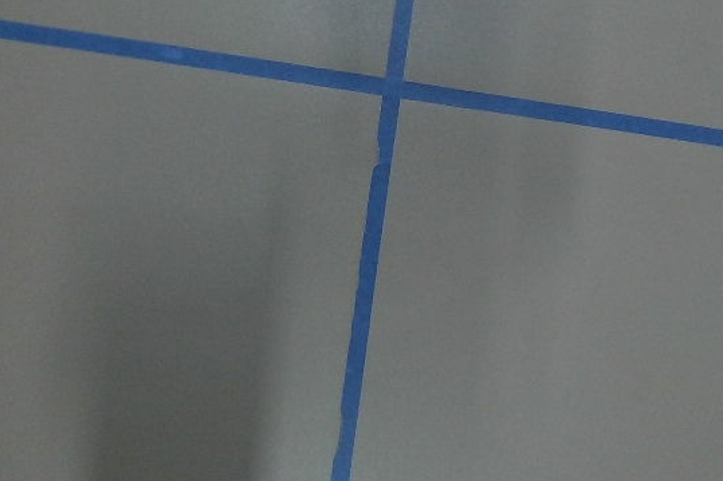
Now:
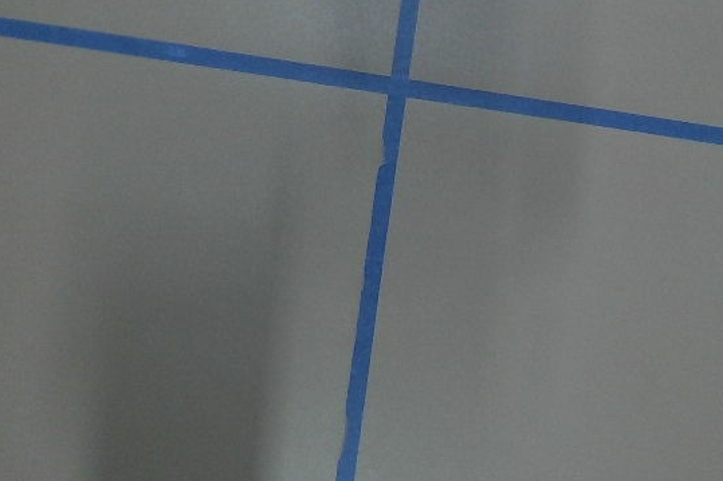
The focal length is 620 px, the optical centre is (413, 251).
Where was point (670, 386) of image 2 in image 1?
[662, 384]
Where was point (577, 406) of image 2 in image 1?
[570, 404]
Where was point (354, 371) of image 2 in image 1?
[350, 370]
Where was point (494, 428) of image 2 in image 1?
[488, 425]
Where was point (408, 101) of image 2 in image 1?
[402, 102]
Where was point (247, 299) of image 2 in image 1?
[243, 298]
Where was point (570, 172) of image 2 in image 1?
[563, 172]
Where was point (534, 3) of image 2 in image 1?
[527, 5]
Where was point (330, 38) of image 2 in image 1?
[325, 40]
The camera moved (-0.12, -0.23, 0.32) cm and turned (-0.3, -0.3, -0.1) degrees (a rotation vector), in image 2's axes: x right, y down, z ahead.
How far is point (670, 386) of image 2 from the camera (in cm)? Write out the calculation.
Match in image 1: (662, 384)
Lens distortion: small
With the camera's turn undone = (662, 384) rotated by (0.3, 0.3, 0.1) degrees = (665, 381)
Disparity in x = 665 - 670 = -5 px, too small to triangulate
Depth by eye ≈ 35.3 cm
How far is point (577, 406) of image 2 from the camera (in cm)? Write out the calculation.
Match in image 1: (570, 404)
Lens distortion: small
With the camera's turn undone = (570, 404) rotated by (0.3, 0.3, 0.1) degrees = (573, 401)
Disparity in y = 401 - 406 = -5 px, too small to triangulate
Depth by eye ≈ 34.8 cm
